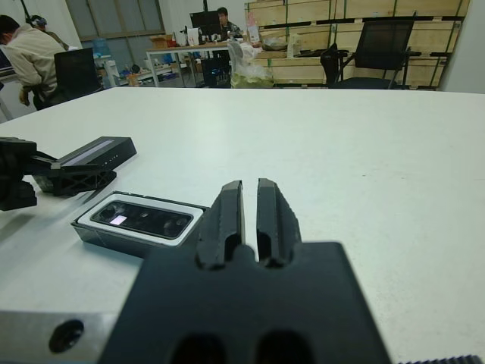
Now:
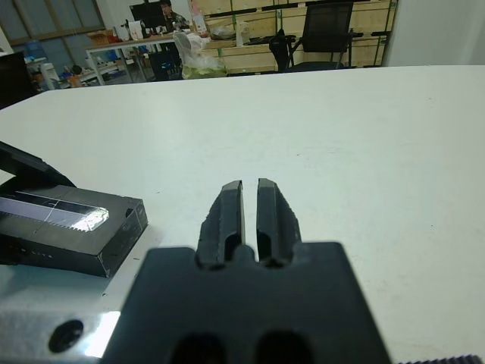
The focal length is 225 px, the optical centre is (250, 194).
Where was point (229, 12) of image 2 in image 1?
[284, 24]
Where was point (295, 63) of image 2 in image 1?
[345, 77]
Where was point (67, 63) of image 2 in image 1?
[127, 62]
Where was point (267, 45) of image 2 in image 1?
[318, 58]
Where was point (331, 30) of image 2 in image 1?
[387, 47]
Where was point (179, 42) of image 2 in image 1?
[232, 50]
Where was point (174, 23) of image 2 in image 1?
[229, 32]
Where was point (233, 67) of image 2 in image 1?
[280, 78]
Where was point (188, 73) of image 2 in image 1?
[236, 80]
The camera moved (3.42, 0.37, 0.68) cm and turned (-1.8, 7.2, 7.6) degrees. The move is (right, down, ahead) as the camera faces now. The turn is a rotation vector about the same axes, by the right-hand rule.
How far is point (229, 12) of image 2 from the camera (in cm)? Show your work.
Same point in image 1: (284, 24)
Lens distortion: small
With the camera's turn undone = (284, 24) rotated by (1.8, -7.2, -7.6) degrees = (232, 12)
Parallax in x = 232 - 229 = 3 px, too small to triangulate
Depth by eye ~ 237.7 cm
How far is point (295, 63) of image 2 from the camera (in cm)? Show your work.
Same point in image 1: (345, 77)
Lens distortion: small
With the camera's turn undone = (345, 77) rotated by (1.8, -7.2, -7.6) degrees = (299, 63)
Parallax in x = 299 - 295 = 4 px, too small to triangulate
Depth by eye ~ 223.0 cm
